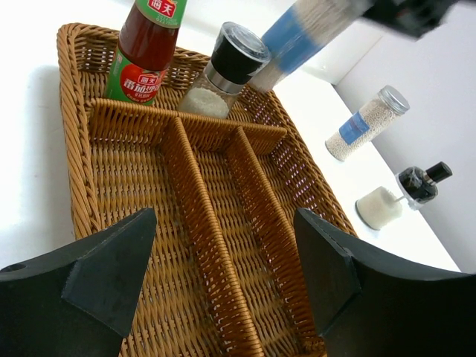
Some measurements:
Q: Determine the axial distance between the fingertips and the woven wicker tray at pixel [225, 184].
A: 5.7 in
